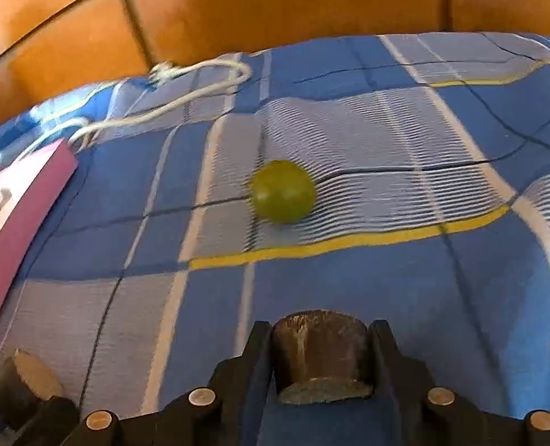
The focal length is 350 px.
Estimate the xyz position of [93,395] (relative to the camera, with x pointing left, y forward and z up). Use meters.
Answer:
(0.085, 0.128, -0.076)

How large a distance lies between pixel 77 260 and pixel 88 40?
1.140ft

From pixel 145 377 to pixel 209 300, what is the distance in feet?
0.151

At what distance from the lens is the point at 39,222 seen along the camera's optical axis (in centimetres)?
23.8

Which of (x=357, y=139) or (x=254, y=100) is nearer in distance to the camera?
(x=357, y=139)

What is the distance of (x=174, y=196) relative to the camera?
22.0 centimetres

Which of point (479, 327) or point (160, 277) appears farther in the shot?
point (160, 277)

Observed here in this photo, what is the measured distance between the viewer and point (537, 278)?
10.3cm

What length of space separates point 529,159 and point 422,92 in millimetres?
114

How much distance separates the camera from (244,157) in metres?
0.229

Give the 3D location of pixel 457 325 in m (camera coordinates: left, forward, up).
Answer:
(-0.066, 0.111, -0.038)

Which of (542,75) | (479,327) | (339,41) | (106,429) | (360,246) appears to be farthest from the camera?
(339,41)

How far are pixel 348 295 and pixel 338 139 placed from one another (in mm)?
119

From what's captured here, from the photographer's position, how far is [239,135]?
24.9cm

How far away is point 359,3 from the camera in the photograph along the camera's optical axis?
0.351 m

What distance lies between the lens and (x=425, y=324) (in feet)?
0.382

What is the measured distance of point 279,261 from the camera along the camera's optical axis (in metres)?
0.160
